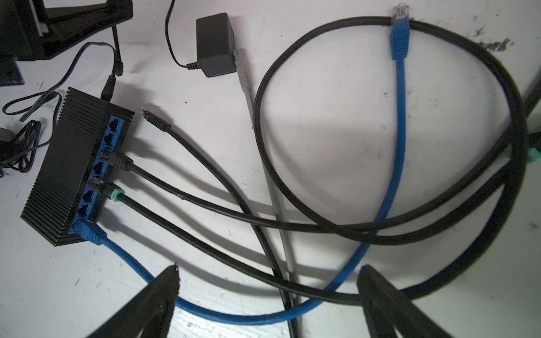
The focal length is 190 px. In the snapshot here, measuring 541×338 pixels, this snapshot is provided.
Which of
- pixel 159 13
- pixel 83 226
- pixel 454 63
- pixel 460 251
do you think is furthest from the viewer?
pixel 159 13

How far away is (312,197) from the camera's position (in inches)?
6.35

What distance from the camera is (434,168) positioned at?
5.71 inches

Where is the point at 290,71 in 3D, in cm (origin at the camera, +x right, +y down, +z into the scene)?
(2.1, -8.9, 19.1)

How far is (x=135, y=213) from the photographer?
199 mm

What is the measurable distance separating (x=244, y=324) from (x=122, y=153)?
193 mm

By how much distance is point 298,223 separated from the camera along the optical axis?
159mm

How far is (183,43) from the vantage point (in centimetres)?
23.4

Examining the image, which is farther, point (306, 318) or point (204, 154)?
point (204, 154)

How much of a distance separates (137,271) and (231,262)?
0.279ft

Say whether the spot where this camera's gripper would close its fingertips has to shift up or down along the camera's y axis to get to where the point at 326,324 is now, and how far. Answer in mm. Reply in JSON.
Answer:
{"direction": "down", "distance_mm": 60}

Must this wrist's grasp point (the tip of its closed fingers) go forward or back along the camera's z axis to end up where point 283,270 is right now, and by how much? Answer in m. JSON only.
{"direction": "forward", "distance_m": 0.061}

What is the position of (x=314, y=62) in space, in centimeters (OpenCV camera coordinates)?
(4.5, -9.6, 18.7)

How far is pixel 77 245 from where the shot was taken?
208mm

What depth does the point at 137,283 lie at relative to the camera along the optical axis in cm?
18.2

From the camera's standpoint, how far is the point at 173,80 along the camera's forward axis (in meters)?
0.23

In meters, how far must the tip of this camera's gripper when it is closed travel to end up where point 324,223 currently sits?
0.06

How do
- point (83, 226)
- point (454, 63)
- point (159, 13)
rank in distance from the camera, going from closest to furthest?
point (454, 63) → point (83, 226) → point (159, 13)

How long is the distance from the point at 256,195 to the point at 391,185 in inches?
4.30

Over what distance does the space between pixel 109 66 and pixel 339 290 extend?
363mm

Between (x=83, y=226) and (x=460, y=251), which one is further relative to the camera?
(x=83, y=226)

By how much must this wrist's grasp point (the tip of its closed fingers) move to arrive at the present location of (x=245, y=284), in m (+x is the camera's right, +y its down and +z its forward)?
(-0.019, 0.042, 0.066)

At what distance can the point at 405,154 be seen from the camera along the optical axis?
15.2 centimetres

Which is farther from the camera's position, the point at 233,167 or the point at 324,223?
the point at 233,167

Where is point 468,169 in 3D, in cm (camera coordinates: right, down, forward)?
(14.7, 0.2, 14.0)

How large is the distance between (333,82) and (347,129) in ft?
0.15

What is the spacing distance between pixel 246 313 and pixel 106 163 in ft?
0.64
